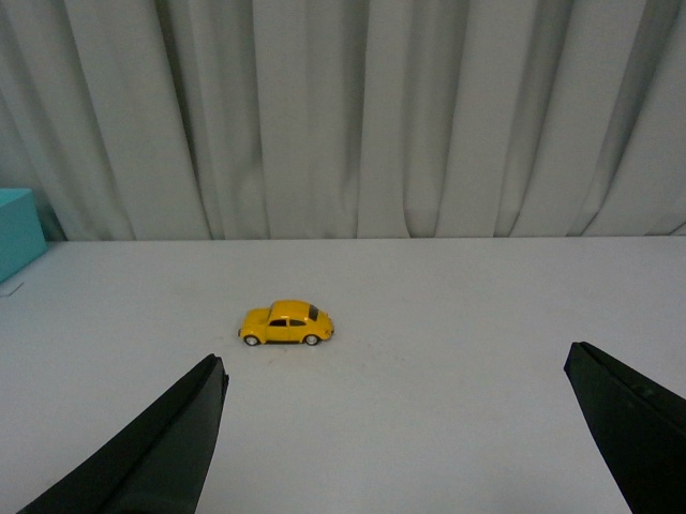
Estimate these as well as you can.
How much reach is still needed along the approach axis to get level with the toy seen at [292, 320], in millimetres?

291 millimetres

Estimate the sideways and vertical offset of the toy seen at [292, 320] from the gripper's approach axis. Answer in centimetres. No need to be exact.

left 6 centimetres; down 22 centimetres

